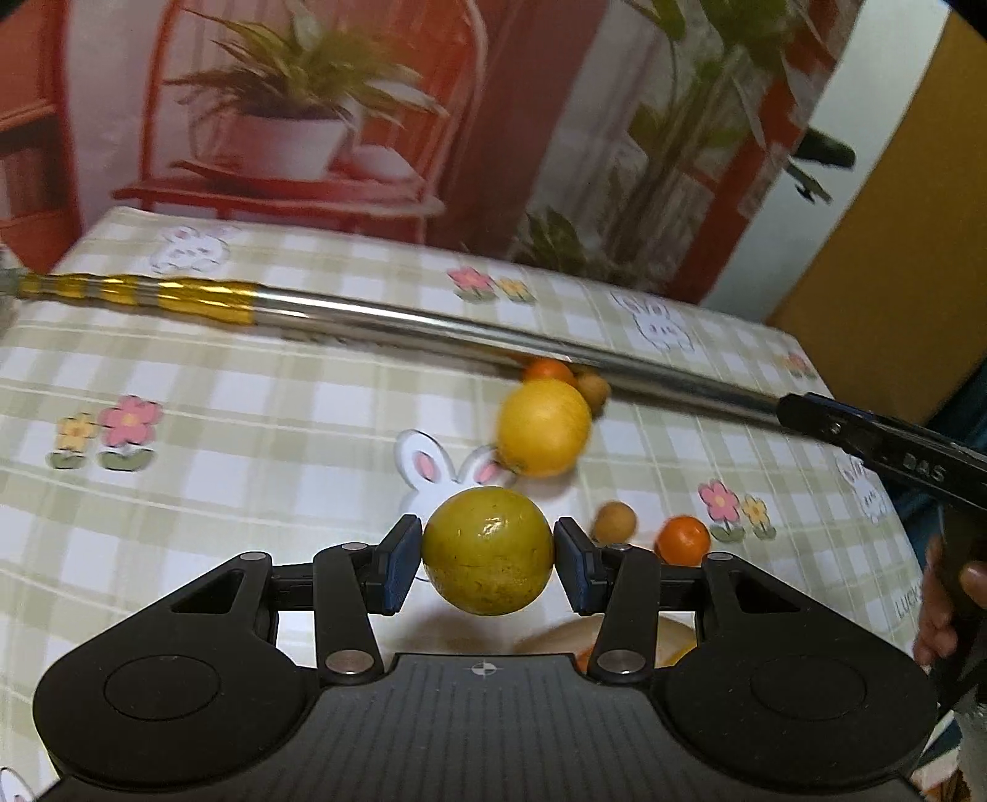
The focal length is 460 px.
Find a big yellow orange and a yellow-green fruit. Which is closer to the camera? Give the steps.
Big yellow orange: pixel (543, 424), depth ≈ 25.3 cm
Yellow-green fruit: pixel (488, 553), depth ≈ 12.9 cm
Compare the depths: 12.9 < 25.3
Closer to the camera: yellow-green fruit
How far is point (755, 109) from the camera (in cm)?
47.8
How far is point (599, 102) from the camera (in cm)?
47.9
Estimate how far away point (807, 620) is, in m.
0.061
